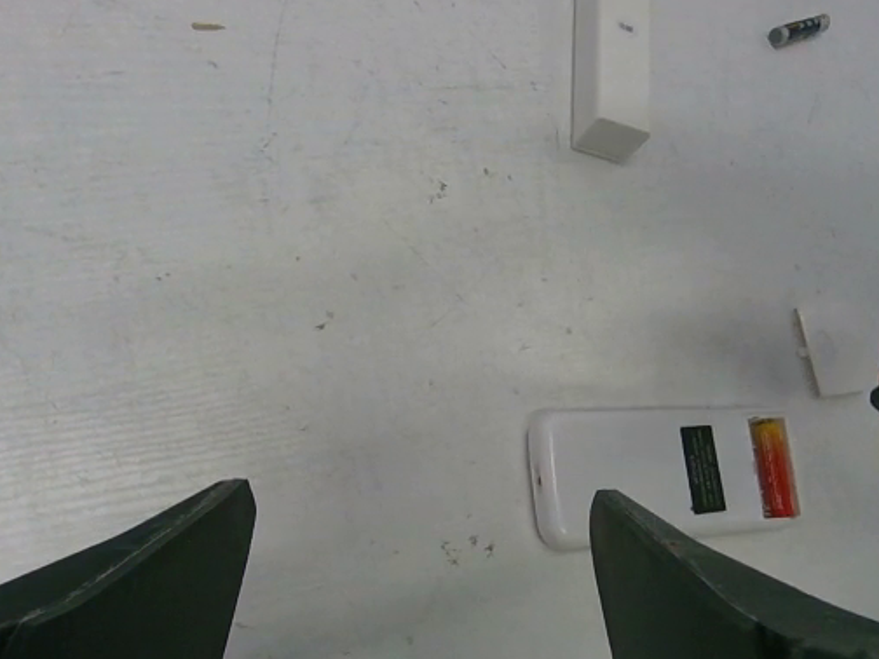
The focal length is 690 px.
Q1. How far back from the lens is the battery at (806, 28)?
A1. 38.8 cm

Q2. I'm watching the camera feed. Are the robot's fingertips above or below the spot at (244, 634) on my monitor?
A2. above

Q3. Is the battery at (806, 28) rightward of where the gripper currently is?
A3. yes

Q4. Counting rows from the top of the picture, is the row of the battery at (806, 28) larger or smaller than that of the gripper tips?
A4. smaller

